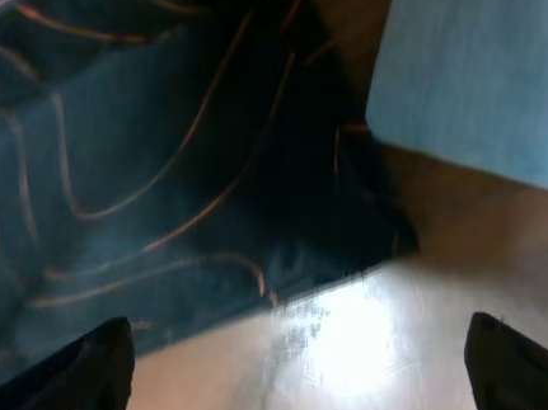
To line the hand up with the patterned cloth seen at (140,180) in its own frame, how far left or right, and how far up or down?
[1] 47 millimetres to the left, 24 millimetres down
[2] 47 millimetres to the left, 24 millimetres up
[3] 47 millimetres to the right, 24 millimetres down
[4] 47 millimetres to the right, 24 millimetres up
[2]
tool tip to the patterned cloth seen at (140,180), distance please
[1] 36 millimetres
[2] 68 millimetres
[2]
